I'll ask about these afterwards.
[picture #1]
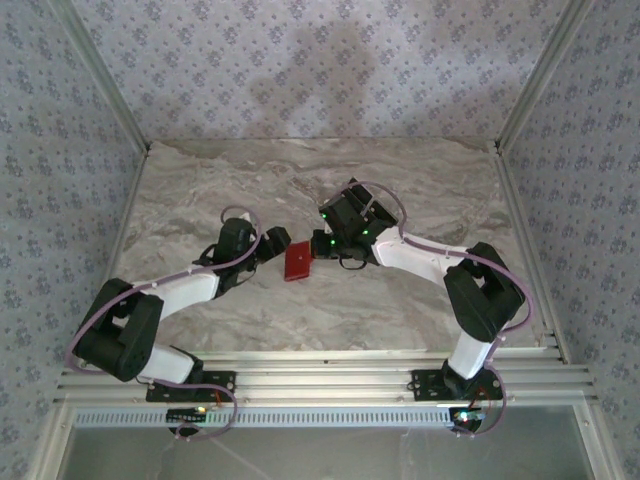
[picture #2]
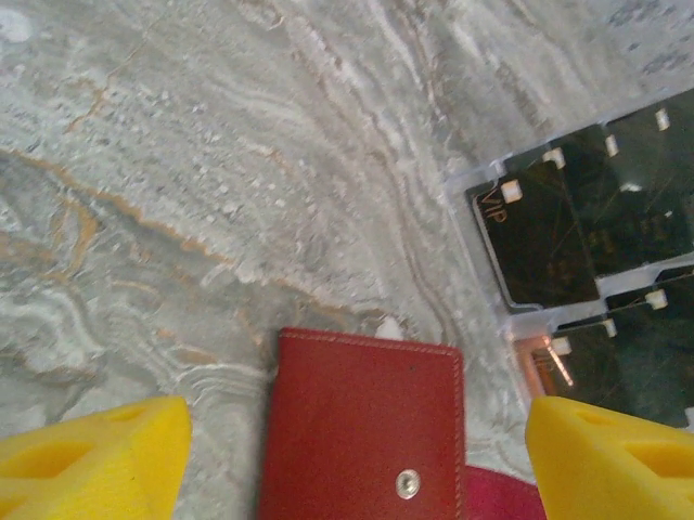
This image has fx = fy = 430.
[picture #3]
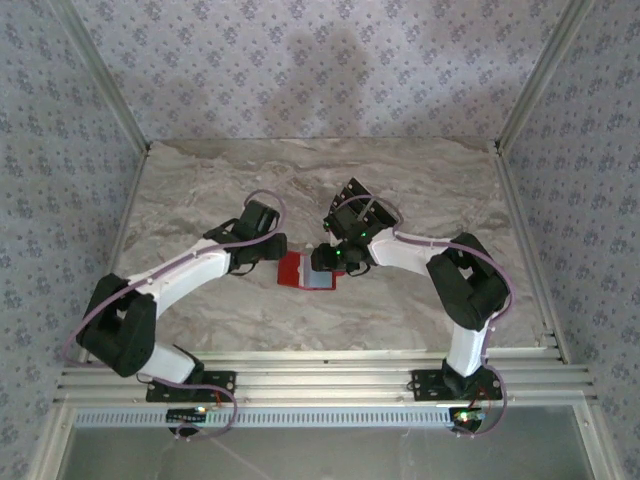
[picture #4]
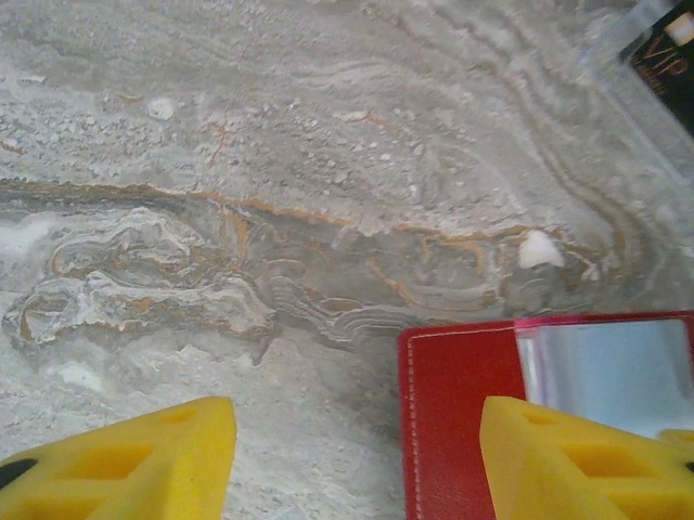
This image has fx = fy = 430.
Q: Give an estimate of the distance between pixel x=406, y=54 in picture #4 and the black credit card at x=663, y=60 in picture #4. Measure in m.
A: 0.119 m
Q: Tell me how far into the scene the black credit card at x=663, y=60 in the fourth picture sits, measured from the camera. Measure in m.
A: 0.195 m
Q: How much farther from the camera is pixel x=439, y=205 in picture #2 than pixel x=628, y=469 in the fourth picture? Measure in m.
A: 0.182 m
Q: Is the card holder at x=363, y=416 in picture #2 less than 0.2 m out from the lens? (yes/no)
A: yes
